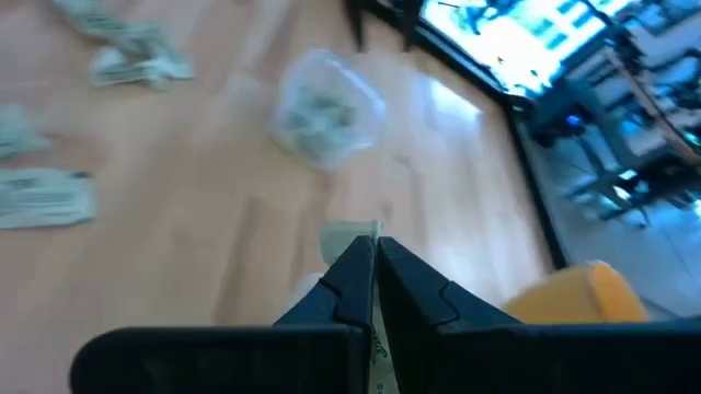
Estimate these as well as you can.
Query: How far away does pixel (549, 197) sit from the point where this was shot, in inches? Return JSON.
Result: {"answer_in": 21}
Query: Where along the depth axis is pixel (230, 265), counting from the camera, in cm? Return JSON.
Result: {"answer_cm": 22}
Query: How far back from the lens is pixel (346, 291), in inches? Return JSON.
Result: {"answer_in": 3}
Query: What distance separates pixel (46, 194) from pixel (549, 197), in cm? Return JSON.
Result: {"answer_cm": 57}
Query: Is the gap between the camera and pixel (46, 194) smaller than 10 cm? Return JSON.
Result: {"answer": false}
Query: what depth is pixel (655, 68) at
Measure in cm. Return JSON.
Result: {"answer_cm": 310}
